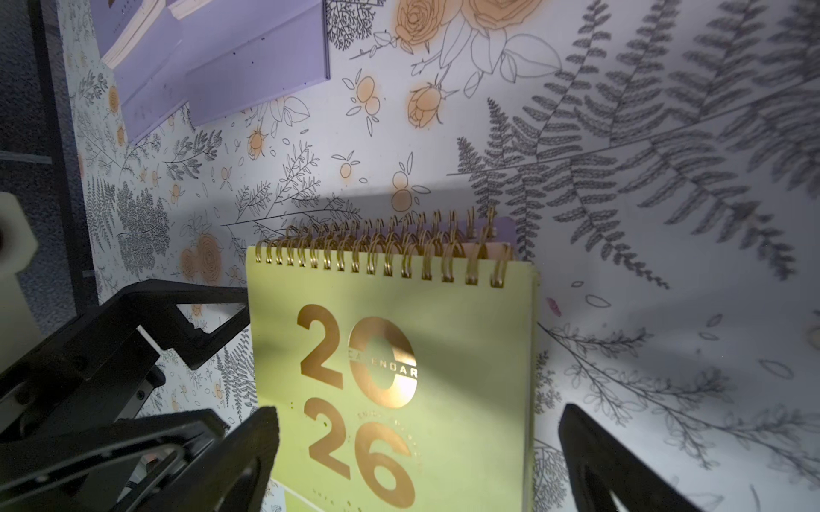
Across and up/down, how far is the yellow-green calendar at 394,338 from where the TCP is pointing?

Left: 0.9 centimeters, then up: 0.7 centimeters.

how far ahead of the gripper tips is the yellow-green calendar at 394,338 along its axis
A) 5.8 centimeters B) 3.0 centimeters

B) 3.0 centimeters

